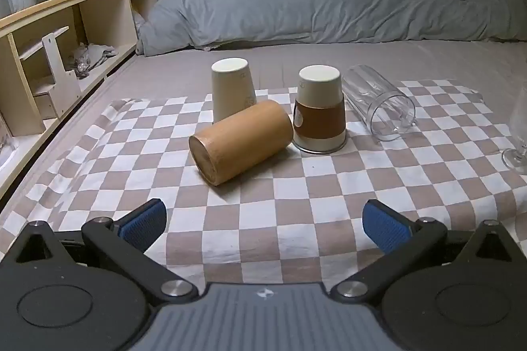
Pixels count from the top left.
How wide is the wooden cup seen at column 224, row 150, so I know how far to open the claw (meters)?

Close to 0.066 meters.

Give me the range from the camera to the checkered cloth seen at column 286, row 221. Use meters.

0.306 meters, roughly.

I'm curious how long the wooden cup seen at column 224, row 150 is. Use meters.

It's about 0.131 meters long.

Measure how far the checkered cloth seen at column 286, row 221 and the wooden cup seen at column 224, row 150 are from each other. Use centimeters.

Roughly 10.6 centimeters in a straight line.

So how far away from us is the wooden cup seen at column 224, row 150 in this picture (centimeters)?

33.6 centimeters or so.

